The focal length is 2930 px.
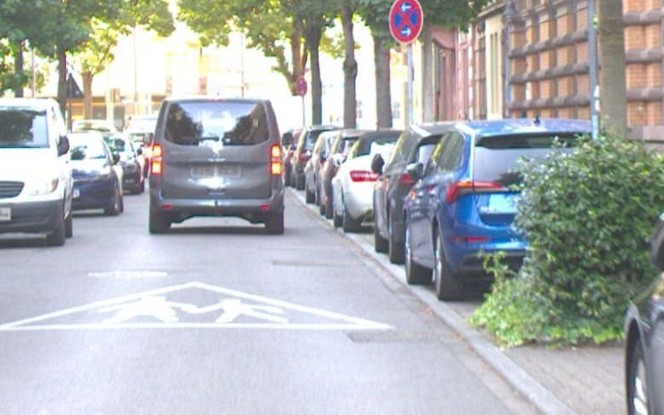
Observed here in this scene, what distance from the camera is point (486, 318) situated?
22.7 m

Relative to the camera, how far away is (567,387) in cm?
1674

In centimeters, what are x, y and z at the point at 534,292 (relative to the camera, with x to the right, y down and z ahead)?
(144, 60, 2085)

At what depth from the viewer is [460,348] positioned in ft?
65.1

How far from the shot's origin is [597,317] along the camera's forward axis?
1887 centimetres

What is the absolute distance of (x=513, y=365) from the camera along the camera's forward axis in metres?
18.4

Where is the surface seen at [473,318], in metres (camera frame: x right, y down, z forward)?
(1.08, 0.84, 22.38)

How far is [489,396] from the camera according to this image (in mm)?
16450

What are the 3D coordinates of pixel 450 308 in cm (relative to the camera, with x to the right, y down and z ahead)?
(97, 83, 2413)

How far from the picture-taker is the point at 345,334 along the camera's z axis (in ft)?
69.3

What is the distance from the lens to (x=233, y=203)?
39.2 meters

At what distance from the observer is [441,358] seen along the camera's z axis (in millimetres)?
19064
